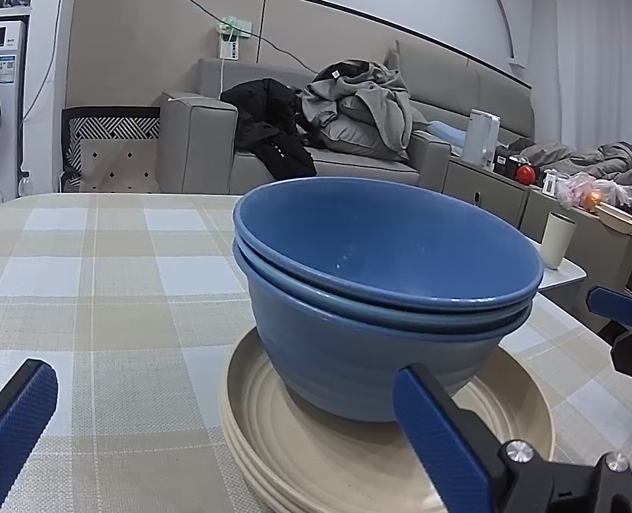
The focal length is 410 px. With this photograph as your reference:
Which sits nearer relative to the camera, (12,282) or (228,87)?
(12,282)

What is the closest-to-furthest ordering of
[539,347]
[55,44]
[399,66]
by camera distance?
[539,347] < [55,44] < [399,66]

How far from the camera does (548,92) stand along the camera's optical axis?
3.979m

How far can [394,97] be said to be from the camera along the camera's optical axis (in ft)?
8.560

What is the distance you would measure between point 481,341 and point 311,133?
8.186ft

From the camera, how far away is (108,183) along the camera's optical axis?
232.9cm

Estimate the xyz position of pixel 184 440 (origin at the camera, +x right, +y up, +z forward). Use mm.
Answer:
(-78, -117, 224)

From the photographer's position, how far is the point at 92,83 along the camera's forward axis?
1938 millimetres

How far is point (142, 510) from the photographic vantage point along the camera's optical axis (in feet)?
0.559

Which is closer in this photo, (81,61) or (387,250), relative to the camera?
(387,250)

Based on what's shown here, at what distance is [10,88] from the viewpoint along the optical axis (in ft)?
4.824

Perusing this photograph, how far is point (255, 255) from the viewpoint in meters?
0.203

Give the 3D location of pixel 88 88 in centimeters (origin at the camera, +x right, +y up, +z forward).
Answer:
(-129.8, 101.8, 193.8)

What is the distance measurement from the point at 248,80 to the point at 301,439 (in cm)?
243.6

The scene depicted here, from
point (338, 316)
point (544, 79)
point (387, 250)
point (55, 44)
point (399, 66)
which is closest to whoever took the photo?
point (338, 316)

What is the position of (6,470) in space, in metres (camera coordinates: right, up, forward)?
(-0.070, -0.053, 0.064)

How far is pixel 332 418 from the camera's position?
0.875 feet

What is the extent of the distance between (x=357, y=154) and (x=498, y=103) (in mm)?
2383

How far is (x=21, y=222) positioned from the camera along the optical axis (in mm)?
451

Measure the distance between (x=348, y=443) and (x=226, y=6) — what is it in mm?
2595

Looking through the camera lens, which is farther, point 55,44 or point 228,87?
point 228,87

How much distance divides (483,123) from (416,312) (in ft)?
7.394

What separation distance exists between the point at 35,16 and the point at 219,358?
207.1 cm
